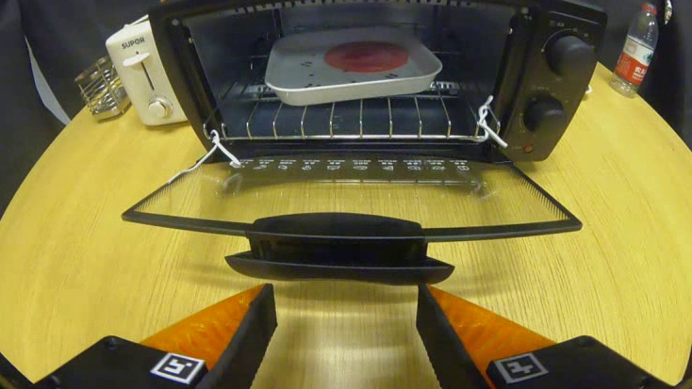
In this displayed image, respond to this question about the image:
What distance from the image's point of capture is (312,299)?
0.192 m

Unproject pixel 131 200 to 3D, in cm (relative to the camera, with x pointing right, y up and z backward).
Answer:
(-21.5, -1.3, -24.9)

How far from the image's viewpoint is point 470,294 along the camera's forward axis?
0.614 feet

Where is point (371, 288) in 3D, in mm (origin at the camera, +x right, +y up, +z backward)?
(17, -73, -196)

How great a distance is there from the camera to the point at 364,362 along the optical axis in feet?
0.536

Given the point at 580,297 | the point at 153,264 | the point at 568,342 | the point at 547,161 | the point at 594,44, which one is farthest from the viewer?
the point at 547,161

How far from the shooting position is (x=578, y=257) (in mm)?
191

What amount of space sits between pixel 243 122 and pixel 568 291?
1.019 ft

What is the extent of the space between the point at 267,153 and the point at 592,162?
34.5 centimetres

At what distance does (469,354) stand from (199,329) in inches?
3.97

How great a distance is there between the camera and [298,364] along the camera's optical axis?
0.163m

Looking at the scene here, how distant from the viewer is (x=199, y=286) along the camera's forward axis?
0.195 metres

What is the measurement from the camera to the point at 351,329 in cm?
17.8

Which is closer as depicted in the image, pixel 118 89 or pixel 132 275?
pixel 132 275

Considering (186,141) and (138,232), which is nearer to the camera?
(138,232)

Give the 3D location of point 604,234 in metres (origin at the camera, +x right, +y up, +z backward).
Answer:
(0.237, -0.051, -0.201)

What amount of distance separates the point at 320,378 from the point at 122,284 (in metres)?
0.175

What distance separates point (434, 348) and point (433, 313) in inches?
0.79

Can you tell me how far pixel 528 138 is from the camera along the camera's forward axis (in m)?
0.222

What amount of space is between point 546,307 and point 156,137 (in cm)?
43.5

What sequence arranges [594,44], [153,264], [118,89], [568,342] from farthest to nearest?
[118,89]
[153,264]
[594,44]
[568,342]

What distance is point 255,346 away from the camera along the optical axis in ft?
0.368

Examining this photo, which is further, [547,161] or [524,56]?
[547,161]
